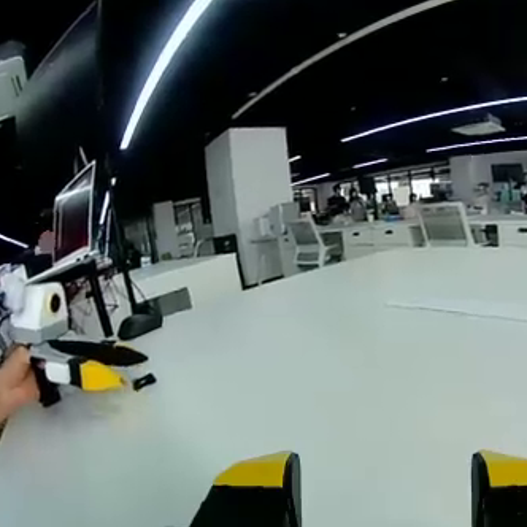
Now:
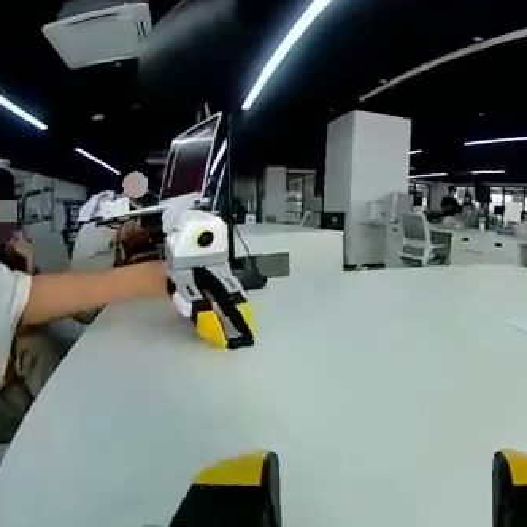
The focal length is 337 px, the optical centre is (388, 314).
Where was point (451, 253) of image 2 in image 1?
[344, 250]
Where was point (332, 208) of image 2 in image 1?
[222, 232]
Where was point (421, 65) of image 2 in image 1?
[289, 71]
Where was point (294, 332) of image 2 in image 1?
[195, 364]
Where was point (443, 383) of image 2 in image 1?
[337, 377]
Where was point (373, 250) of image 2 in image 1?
[270, 264]
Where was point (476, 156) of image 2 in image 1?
[356, 150]
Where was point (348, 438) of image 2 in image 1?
[254, 450]
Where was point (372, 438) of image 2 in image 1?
[275, 445]
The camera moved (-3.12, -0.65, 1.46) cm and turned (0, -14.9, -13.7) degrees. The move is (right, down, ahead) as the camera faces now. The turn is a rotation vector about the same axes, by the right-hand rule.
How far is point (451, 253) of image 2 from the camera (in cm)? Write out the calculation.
Match in image 1: (344, 250)
Lens distortion: small
With the camera's turn undone = (344, 250) rotated by (0, 14.9, 13.7) degrees = (448, 251)
Shift in x = 448 - 451 = -3 px, too small to triangulate
Estimated depth: about 321.3 cm
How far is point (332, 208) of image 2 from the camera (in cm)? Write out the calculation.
Match in image 1: (222, 232)
Lens distortion: too large to triangulate
Estimated depth: about 511.0 cm
